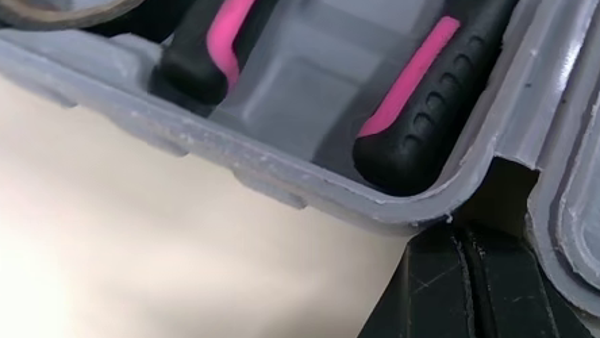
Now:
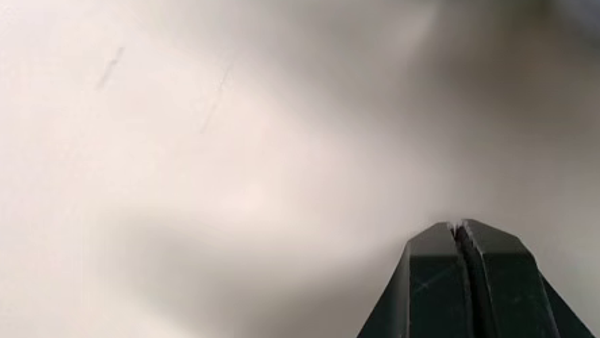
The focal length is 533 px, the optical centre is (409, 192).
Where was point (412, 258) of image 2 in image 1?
on the gripper
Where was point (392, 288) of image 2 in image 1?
on the gripper
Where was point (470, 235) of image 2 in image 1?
on the gripper
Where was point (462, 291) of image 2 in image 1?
on the gripper
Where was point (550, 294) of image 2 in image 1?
on the gripper
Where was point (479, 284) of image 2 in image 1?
on the gripper
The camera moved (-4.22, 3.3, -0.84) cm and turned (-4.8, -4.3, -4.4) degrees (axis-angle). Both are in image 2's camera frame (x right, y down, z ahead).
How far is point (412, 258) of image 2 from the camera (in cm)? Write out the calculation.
In image 1: it moves with the camera, so can't triangulate
Depth by eye: about 7.6 cm
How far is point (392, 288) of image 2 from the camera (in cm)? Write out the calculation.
In image 1: it moves with the camera, so can't triangulate
Depth by eye: about 7.7 cm
